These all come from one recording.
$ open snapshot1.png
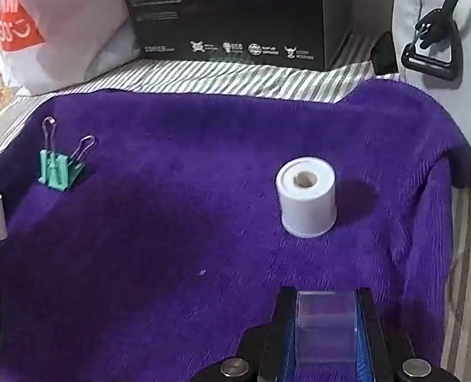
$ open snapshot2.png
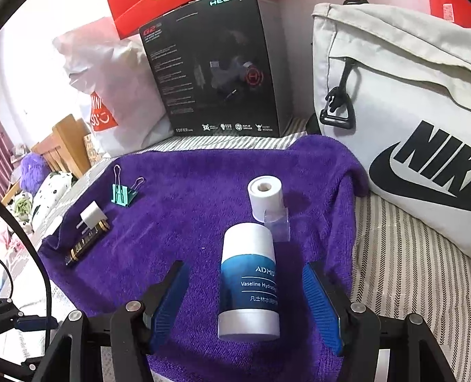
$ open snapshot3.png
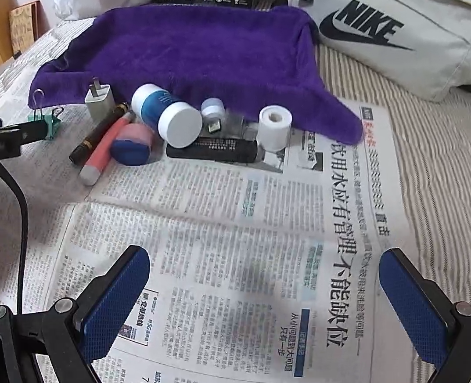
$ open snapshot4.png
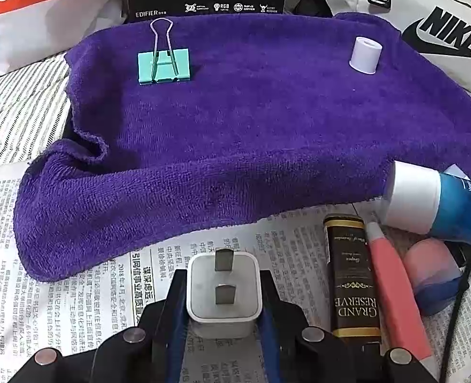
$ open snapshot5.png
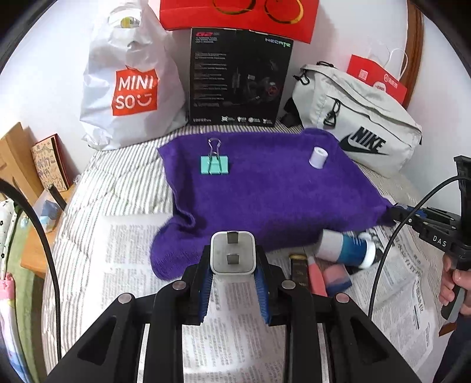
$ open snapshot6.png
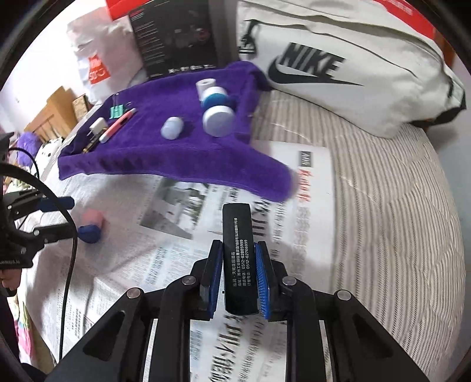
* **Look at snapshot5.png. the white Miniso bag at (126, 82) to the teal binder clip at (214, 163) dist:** 216 mm.
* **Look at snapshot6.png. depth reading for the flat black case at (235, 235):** 121 mm.
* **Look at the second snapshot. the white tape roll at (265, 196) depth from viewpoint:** 168 mm.
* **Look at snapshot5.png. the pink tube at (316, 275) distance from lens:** 178 mm.
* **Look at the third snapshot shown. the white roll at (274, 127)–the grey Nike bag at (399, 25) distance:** 247 mm.
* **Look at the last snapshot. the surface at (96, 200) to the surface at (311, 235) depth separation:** 47 mm.
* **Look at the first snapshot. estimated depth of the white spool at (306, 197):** 170 mm.
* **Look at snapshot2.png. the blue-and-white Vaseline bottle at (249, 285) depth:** 108 mm.
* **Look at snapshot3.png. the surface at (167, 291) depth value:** 172 mm.
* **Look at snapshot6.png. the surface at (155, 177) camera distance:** 189 mm.
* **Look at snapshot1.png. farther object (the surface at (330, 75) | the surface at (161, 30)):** The surface at (161, 30).
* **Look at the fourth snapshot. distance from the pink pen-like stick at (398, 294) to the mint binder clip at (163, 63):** 222 mm.
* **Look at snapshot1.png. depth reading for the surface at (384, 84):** 201 mm.
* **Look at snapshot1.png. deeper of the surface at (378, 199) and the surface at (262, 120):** The surface at (262, 120).
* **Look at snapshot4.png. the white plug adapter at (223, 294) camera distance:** 92 mm.
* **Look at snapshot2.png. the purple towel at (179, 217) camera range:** 216 mm.
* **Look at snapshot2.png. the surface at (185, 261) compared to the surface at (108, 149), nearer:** The surface at (185, 261).
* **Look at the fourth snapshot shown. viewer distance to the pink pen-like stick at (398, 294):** 113 mm.
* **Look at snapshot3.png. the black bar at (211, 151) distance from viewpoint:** 228 mm.
